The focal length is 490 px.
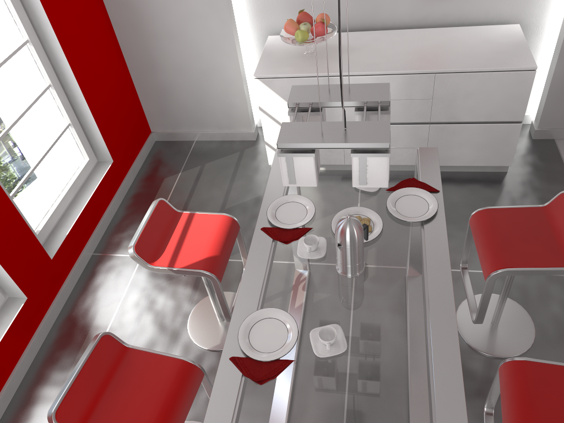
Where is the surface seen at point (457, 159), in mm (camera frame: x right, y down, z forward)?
(1286, -380, 3570)

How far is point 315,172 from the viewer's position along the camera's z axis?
4.49ft

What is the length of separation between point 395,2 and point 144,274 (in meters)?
2.62

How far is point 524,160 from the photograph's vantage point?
12.2ft

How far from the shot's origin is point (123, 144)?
13.0ft

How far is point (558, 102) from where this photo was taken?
3.64 m

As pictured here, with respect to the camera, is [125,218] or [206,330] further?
[125,218]

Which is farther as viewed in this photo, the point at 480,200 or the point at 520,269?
the point at 480,200

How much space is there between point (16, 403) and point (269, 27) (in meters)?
3.07

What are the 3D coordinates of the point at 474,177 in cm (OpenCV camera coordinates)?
(143, -25, 364)

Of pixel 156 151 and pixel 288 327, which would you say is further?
pixel 156 151

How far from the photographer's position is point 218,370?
65.4 inches

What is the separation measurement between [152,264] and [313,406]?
1.18 meters

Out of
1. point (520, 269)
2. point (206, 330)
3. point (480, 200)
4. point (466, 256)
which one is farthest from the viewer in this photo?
point (480, 200)

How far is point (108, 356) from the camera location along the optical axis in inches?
78.8

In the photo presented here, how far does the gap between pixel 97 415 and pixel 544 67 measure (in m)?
3.74

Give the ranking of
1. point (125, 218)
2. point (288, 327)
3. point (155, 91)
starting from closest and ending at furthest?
point (288, 327) → point (125, 218) → point (155, 91)

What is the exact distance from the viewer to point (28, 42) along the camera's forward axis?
3.05 meters

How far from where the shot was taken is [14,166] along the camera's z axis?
116 inches

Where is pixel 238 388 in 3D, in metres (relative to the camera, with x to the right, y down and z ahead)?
(-0.14, 0.58, 1.61)

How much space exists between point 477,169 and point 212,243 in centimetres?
224

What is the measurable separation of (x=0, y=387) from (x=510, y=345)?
283 cm

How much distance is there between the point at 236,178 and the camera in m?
3.97
